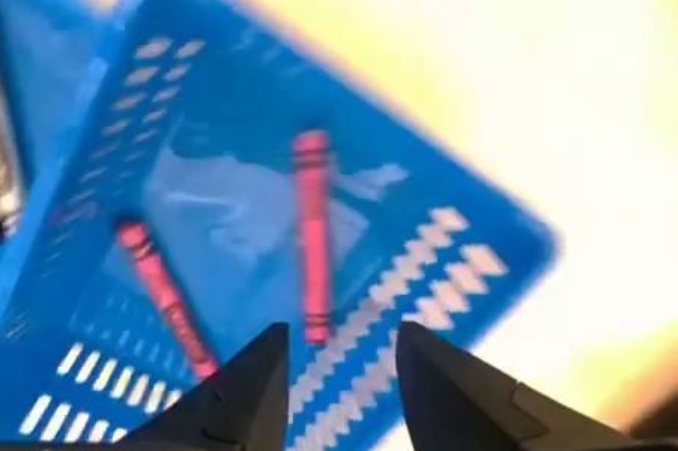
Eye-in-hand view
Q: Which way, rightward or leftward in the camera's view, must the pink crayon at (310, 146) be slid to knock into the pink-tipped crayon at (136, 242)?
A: Leftward.
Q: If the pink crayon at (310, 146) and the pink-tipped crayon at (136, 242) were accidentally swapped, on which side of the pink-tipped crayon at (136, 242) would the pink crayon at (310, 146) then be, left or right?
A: Left.
